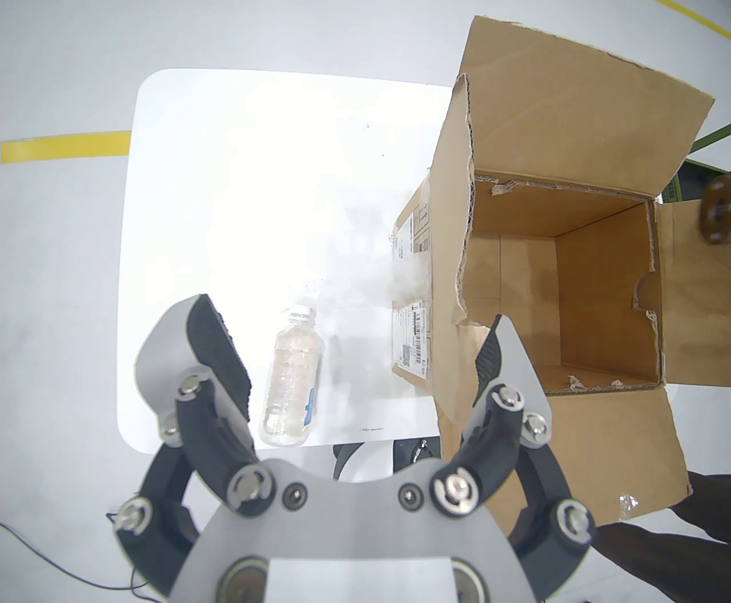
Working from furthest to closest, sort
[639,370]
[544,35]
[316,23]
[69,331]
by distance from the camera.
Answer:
[316,23] > [69,331] > [639,370] > [544,35]

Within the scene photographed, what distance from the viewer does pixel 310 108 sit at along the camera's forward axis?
1.442 feet

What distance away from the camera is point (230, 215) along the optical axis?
408 millimetres

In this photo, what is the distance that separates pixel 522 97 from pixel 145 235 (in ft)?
1.622

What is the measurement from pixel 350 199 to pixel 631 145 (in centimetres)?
35.3

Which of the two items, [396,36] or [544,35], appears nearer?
[544,35]

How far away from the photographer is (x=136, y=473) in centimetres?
88.3

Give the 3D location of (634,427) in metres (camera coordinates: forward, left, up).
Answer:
(0.270, -0.299, -0.132)

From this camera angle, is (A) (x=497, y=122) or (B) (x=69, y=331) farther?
(B) (x=69, y=331)

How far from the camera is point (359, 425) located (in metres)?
0.411

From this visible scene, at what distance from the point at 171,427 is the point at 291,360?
29.1cm

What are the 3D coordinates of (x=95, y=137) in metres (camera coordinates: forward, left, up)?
(0.953, 0.993, 0.637)

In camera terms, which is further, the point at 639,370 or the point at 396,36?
the point at 396,36

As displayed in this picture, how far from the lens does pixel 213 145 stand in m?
0.412

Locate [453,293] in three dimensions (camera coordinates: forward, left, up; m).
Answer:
(0.175, -0.062, 0.007)

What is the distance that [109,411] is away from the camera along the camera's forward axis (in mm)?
885

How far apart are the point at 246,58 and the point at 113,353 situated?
1.262 metres

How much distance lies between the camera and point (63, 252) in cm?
90.3

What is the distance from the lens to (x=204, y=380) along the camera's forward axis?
7.6cm

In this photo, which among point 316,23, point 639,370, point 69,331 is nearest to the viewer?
point 639,370

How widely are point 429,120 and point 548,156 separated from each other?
26.1 centimetres

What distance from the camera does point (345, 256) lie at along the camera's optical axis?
0.429m

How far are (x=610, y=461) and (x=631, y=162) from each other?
0.327m
